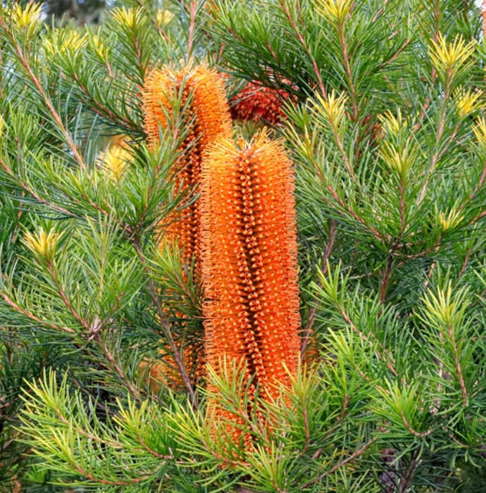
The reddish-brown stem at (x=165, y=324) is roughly 0.5cm across.
